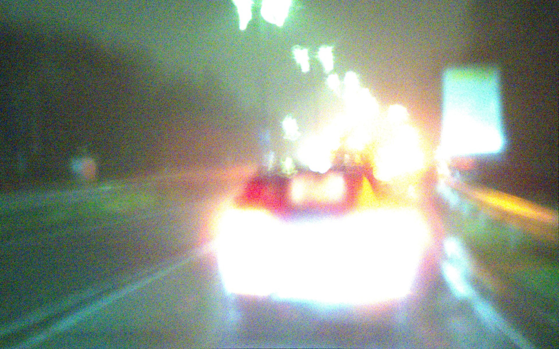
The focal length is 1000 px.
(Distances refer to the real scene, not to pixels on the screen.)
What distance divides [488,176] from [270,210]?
32835 mm

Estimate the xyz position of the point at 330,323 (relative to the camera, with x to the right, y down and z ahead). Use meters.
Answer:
(0.43, 1.21, 7.99)

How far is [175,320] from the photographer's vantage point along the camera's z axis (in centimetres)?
965

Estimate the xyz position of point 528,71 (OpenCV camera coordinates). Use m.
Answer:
(9.90, -3.90, 39.36)

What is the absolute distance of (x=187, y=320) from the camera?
966cm

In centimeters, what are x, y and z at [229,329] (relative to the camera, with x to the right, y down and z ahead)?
(-39, 128, 809)

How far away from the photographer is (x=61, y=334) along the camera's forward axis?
8.83 m

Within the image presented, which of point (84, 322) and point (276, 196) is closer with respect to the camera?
point (276, 196)

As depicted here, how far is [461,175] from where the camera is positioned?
3996 cm

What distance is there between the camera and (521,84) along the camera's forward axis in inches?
1553

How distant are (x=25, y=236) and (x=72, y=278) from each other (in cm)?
726

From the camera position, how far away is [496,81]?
39.7 metres

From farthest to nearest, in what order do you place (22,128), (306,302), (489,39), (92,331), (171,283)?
(22,128)
(489,39)
(171,283)
(92,331)
(306,302)

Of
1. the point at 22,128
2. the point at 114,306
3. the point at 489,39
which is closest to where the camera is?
the point at 114,306

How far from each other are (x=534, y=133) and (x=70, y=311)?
3185 cm

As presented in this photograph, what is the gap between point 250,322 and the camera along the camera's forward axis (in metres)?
8.01

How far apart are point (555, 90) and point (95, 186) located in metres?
29.6

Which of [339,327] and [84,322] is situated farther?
[84,322]

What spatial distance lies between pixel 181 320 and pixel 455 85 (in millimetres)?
31706

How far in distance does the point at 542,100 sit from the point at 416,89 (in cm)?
495

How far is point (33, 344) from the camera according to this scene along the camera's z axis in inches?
328

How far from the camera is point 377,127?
132 feet

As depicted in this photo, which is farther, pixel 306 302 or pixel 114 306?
pixel 114 306
